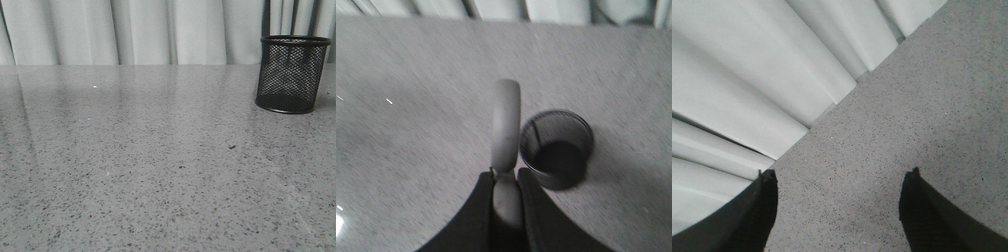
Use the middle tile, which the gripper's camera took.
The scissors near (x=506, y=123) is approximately 1.0 cm in width.
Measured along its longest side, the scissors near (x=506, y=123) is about 3.6 cm.
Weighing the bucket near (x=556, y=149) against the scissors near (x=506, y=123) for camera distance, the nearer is the scissors.
